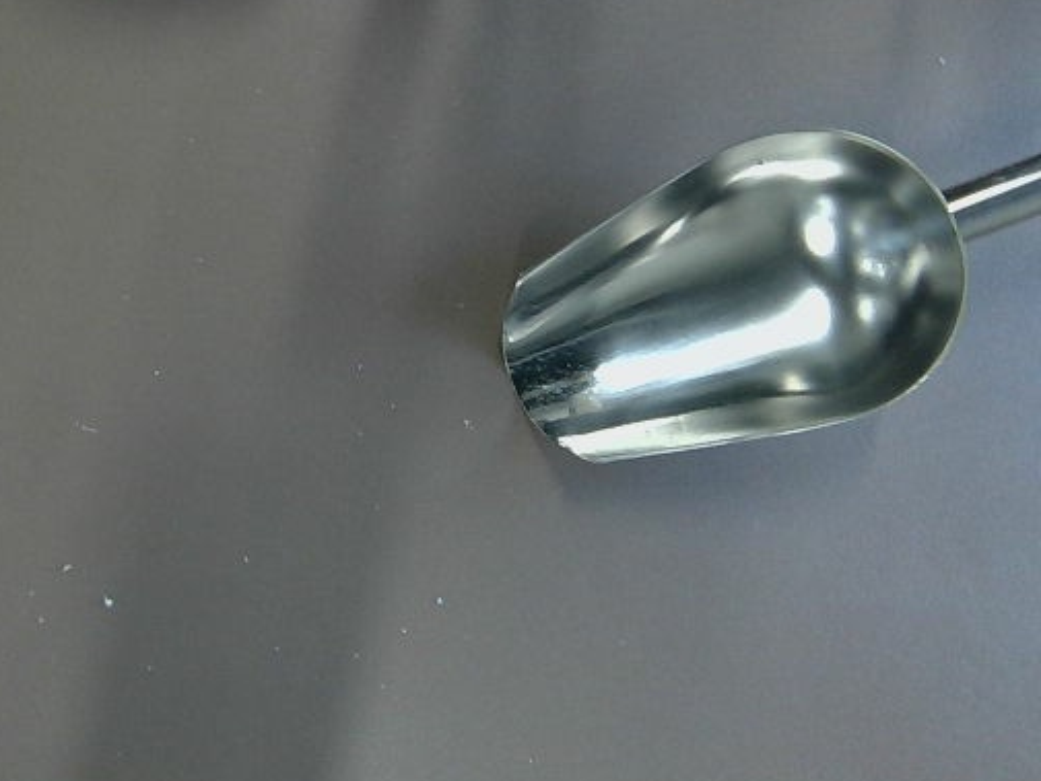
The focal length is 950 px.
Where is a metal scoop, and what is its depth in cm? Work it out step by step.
Pixel: (778, 291)
Edges: (503, 330), (963, 253)
Span in the image = √((963 − 503)² + (330 − 253)²) = 466 px
True span ≈ 15.2 cm
Depth = focal length × true span ÷ span in the image = 950 × 15.2 ÷ 466 = 31.0 cm
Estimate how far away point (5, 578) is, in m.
0.343
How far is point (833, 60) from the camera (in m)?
0.361
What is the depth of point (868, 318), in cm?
31.8
